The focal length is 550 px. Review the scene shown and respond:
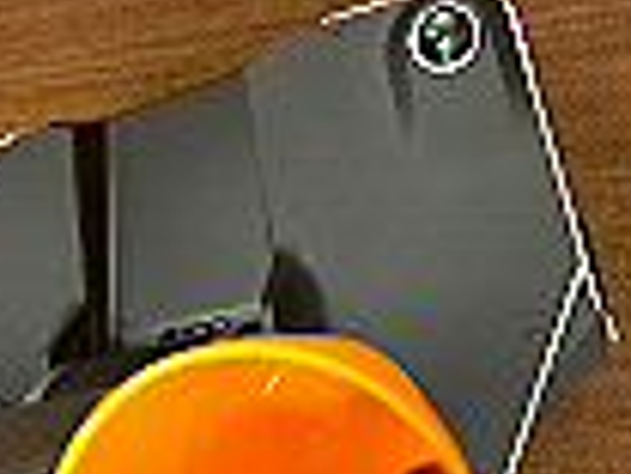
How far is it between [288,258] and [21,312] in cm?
28.0

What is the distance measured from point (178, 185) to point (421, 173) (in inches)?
9.81

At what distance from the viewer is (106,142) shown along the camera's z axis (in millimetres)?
592

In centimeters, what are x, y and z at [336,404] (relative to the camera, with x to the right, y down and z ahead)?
(0.6, 4.7, 15.2)

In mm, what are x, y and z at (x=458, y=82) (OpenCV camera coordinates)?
(111, -120, 418)

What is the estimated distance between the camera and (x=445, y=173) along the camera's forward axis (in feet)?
1.359

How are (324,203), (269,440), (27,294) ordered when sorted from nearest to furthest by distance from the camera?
(269,440) → (324,203) → (27,294)

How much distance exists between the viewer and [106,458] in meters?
0.116

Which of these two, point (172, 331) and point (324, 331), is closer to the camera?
point (324, 331)

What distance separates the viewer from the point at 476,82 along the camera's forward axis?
41.3 centimetres

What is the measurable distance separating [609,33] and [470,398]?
400 millimetres

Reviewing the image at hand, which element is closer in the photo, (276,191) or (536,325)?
(536,325)

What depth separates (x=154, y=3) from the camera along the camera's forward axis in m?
0.783

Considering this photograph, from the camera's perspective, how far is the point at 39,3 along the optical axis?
85.0cm

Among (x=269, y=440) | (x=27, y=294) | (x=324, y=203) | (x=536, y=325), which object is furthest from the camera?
(x=27, y=294)

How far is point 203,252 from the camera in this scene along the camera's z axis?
518mm

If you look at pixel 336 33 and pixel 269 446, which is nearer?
pixel 269 446

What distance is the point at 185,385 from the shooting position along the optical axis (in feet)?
0.403

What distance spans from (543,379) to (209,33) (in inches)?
24.42

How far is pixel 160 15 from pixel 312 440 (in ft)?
2.472

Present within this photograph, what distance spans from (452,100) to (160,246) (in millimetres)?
303

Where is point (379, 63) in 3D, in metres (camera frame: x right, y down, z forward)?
(0.053, -0.141, 0.446)

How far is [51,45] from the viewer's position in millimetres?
848
